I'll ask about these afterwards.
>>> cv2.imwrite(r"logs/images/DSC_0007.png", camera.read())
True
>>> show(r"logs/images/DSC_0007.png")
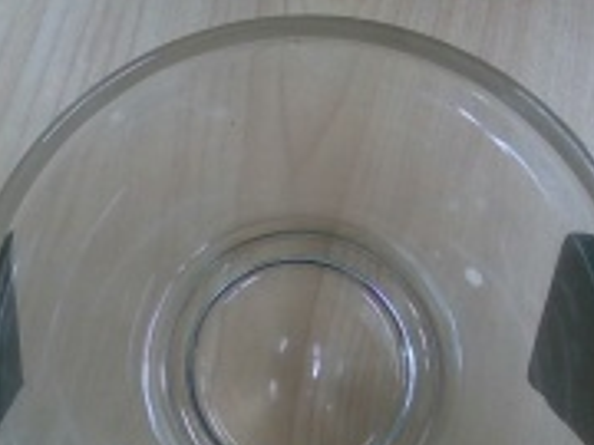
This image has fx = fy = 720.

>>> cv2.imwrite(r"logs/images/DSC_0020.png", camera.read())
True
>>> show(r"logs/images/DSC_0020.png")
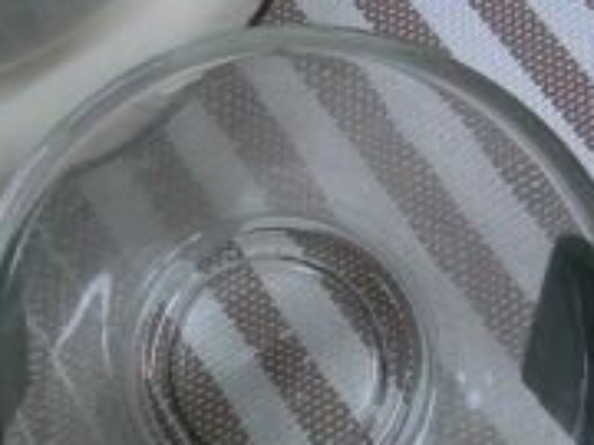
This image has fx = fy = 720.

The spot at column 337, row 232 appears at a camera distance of 14 centimeters.
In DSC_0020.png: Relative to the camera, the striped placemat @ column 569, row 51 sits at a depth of 18 centimeters.
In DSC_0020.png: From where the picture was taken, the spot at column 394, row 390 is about 15 centimeters away.
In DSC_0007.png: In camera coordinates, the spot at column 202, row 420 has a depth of 14 centimeters.
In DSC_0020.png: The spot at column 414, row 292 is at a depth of 14 centimeters.
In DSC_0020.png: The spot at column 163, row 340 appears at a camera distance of 15 centimeters.
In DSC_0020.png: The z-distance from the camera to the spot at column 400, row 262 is 14 centimeters.
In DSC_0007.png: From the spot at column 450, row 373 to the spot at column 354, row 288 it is 3 centimeters.
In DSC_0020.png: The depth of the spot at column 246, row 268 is 16 centimeters.
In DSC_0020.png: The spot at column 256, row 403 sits 16 centimeters from the camera.
